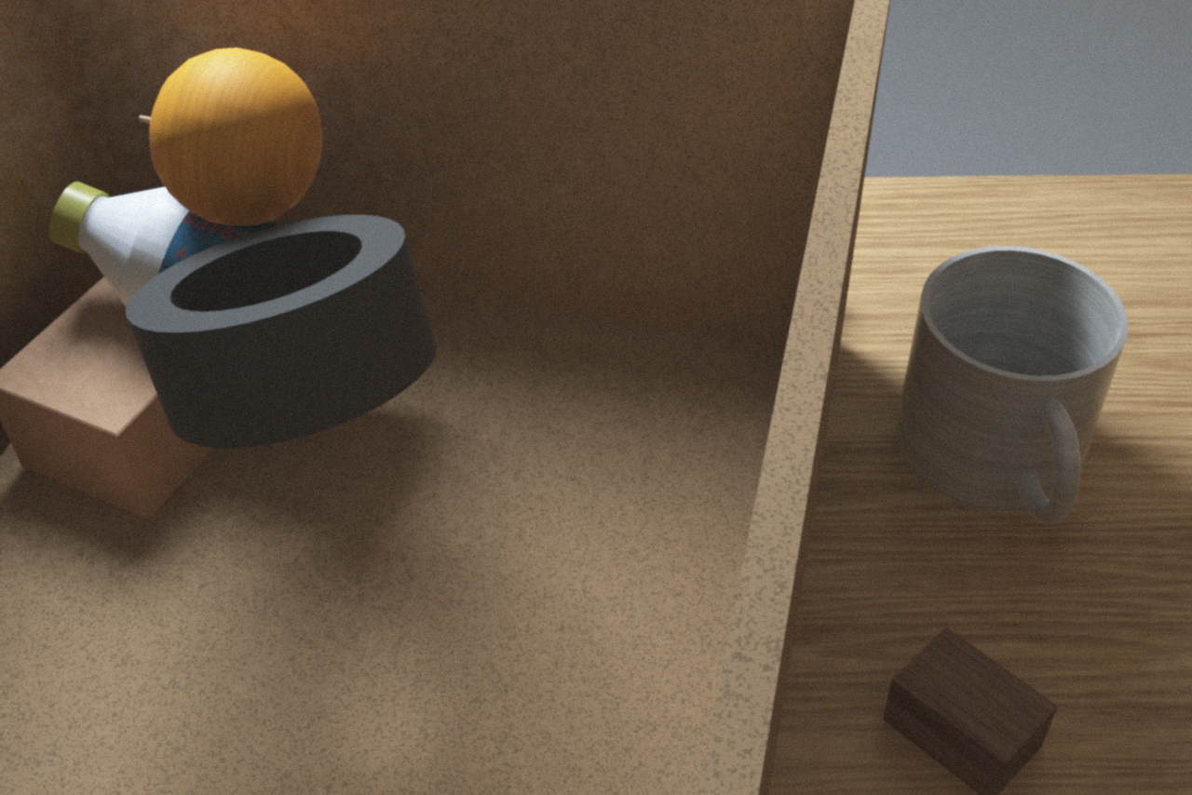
1. distance camera the mug @ column 998, row 413
Use a full sentence.
The mug @ column 998, row 413 is at a depth of 23.8 inches.
2. Please tell me the depth of the block @ column 968, row 713 as seen from the camera. Use a full sentence.
The distance between the camera and the block @ column 968, row 713 comes out to 21.2 inches.
3. How far from the camera would you say the spot at column 527, row 767 is? Use a full sentence.
Looking through the camera, the spot at column 527, row 767 is about 21.8 inches away.
